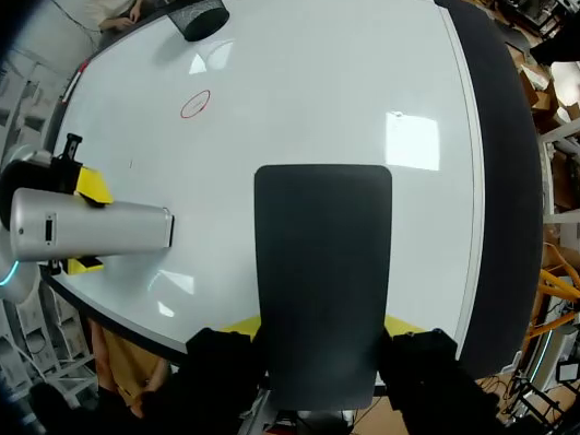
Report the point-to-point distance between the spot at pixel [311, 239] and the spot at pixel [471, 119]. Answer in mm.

Close to 266 mm.

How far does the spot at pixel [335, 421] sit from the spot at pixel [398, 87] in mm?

Roughly 993 mm.

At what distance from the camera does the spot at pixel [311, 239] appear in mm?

Somewhere near 84 mm.

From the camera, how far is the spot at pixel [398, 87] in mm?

It's 211 mm away.

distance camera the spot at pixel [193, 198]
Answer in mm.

About 245 mm from the camera.

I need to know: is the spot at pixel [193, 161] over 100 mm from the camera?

Yes

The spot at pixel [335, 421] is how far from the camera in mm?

The depth is 598 mm.

